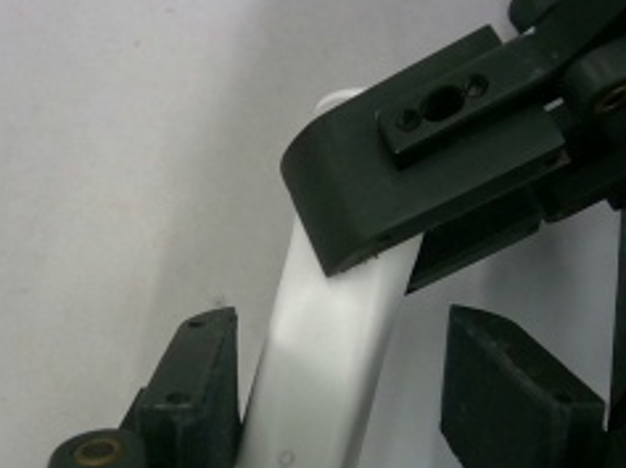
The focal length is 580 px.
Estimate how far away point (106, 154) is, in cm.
16.2
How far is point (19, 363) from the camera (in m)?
0.15
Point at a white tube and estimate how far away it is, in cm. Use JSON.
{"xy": [331, 313], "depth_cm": 9.6}
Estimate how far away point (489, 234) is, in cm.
11.2
